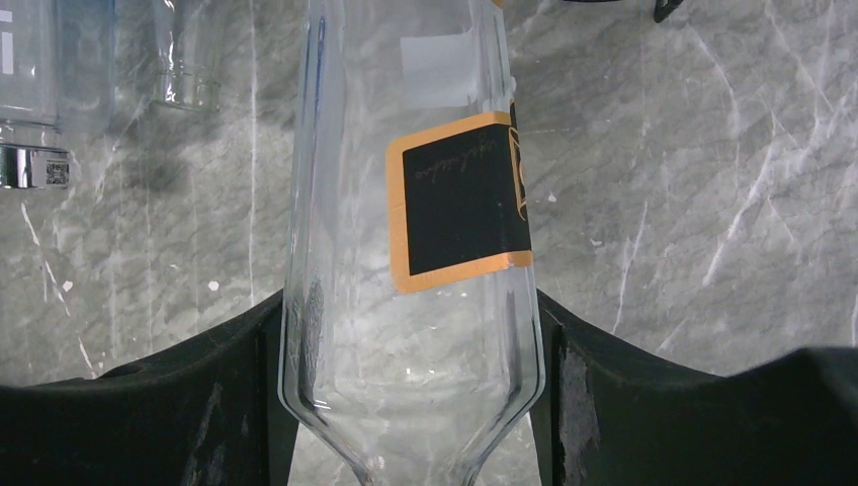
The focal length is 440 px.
breadth of the orange-edged label: 3.4 cm
the orange-edged label depth value: 10.8 cm
distance the wine bottle at (405,385) to the orange-edged label at (459,203): 4.5 cm
